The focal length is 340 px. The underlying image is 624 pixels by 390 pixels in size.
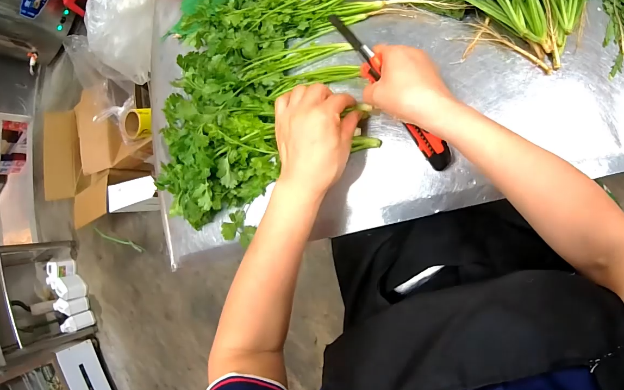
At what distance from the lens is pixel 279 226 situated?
1.080ft

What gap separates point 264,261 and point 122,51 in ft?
2.10

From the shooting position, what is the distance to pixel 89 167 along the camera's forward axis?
1.21m

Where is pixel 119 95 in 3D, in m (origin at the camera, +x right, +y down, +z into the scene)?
(-0.861, -0.445, 1.247)

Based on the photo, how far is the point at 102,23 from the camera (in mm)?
564

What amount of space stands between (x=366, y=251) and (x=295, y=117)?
23.7 cm

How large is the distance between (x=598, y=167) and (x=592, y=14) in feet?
0.77

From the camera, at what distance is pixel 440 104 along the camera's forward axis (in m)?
0.27

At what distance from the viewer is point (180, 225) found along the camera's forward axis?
1.688 ft

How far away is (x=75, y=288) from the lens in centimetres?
166.8

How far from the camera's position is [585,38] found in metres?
0.30

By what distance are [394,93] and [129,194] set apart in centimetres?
117.4

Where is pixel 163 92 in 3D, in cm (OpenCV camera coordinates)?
(-27.3, -18.6, 54.4)

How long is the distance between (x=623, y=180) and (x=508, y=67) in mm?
942

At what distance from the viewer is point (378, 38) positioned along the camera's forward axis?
0.40 m

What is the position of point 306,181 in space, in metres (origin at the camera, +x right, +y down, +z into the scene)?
(-0.005, -0.013, 0.332)

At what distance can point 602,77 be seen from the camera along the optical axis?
11.51 inches
